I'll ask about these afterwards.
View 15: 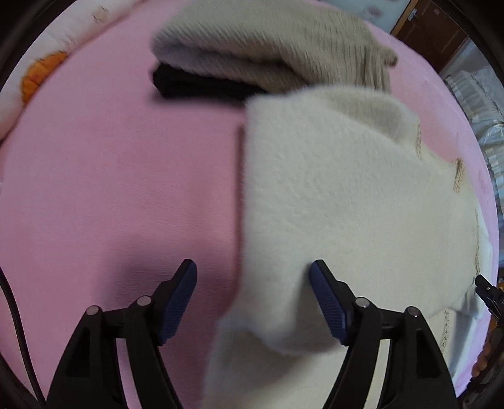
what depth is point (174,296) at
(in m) Point (174,296) sits about 0.076 m away.
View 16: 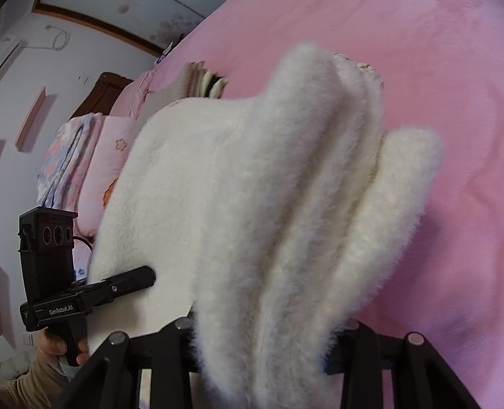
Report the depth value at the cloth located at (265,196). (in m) About 0.075 m from the camera.
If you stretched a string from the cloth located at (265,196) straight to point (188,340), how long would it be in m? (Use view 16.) It comes to 0.060 m.
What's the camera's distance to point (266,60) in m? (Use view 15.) Its depth is about 0.133 m.
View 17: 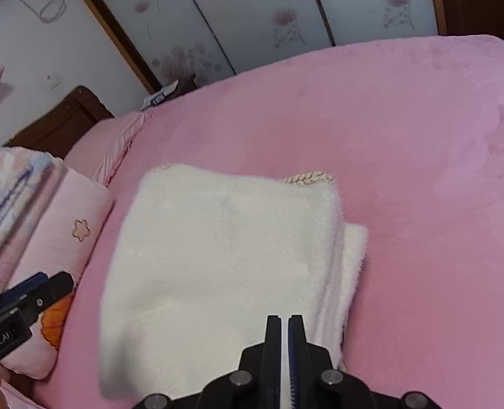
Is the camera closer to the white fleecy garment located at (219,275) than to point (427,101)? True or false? true
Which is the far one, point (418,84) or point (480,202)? Point (418,84) is deeper.
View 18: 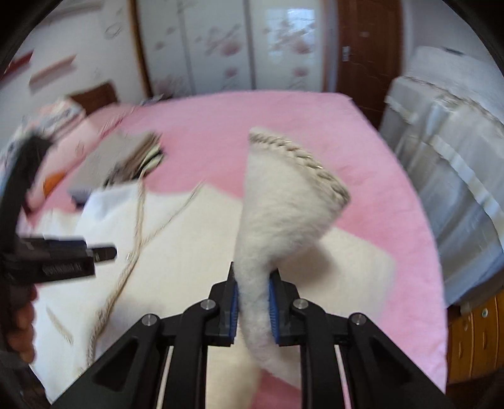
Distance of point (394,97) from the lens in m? Looks like 1.014 m.
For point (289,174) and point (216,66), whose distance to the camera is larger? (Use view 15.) My answer is point (216,66).
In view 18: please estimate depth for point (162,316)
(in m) Around 0.254 m.
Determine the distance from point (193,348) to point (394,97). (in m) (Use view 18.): They're about 1.823 m apart.
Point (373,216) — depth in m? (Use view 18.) Point (373,216) sits about 0.345 m away.
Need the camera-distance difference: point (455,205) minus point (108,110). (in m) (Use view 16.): My estimate is -1.291 m.
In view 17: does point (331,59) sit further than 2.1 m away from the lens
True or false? false
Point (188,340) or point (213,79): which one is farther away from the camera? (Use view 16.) Probably point (213,79).
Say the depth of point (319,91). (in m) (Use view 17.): 0.742 m, roughly.
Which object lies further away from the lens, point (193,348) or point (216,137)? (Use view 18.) That's point (216,137).
